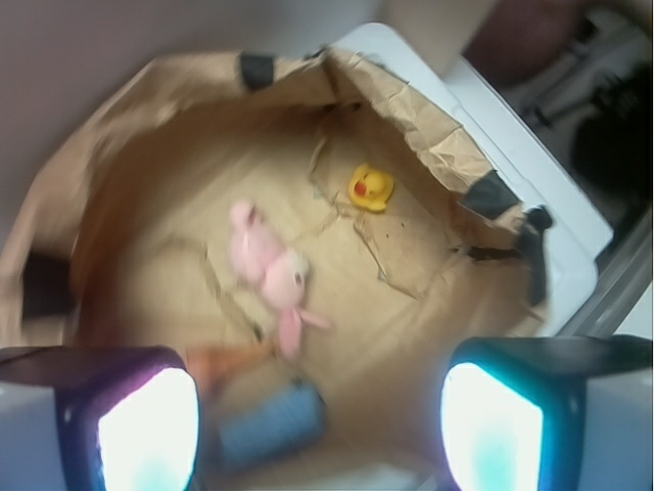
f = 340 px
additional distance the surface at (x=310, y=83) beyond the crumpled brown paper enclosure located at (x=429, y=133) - 35 mm
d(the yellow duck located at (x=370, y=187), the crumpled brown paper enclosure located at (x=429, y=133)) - 77 mm
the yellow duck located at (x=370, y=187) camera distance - 235 mm
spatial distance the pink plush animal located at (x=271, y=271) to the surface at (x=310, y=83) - 117 mm
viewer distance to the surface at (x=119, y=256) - 238 mm
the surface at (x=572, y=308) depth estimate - 254 mm
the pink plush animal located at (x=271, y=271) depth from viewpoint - 219 mm
